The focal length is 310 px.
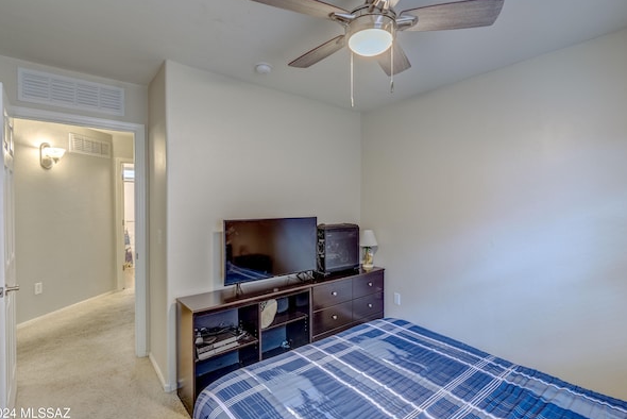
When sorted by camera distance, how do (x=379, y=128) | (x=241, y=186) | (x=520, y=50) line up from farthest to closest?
(x=379, y=128) → (x=241, y=186) → (x=520, y=50)

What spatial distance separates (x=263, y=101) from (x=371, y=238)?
181 cm

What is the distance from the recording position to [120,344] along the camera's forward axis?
10.5ft

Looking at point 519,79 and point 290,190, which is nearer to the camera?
point 519,79

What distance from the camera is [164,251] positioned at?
8.13 ft

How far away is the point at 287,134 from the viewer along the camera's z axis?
3.12 m

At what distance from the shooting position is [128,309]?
13.8 feet

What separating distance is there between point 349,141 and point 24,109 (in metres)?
2.90

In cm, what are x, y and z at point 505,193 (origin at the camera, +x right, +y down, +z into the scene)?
(154, -13, 249)

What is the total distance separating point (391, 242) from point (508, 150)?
143 cm

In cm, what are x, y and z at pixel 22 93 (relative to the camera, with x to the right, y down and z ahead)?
(-221, -89, 241)

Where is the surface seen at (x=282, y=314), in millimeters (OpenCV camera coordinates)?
(-277, 937, 2825)

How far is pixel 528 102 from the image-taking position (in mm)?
2344

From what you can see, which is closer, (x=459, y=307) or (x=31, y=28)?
(x=31, y=28)

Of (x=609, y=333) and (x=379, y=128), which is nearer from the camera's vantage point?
(x=609, y=333)

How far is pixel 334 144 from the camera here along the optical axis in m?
3.53

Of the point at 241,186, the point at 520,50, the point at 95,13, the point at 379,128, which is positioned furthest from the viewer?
the point at 379,128

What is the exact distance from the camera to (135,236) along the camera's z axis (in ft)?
9.45

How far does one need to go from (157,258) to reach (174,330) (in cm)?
62

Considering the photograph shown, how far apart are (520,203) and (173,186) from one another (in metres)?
2.67

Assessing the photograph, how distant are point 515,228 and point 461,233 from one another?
438mm

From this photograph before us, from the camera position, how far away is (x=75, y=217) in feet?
14.2

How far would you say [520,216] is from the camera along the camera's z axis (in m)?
2.41
